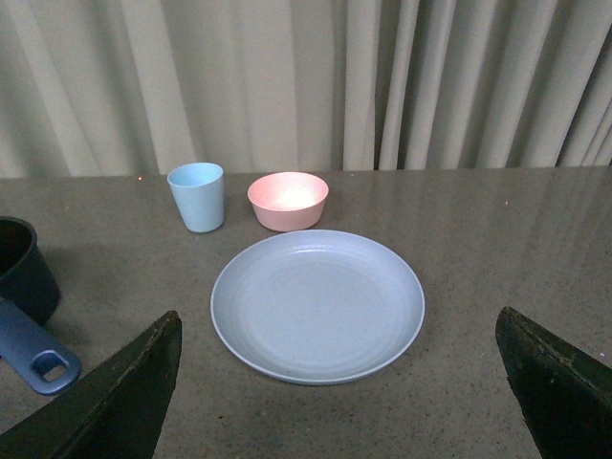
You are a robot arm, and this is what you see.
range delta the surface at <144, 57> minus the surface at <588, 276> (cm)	12.9
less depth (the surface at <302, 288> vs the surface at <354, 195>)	surface at <302, 288>
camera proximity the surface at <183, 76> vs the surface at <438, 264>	surface at <438, 264>
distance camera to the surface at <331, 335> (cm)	37.9
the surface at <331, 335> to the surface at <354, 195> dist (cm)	30.5
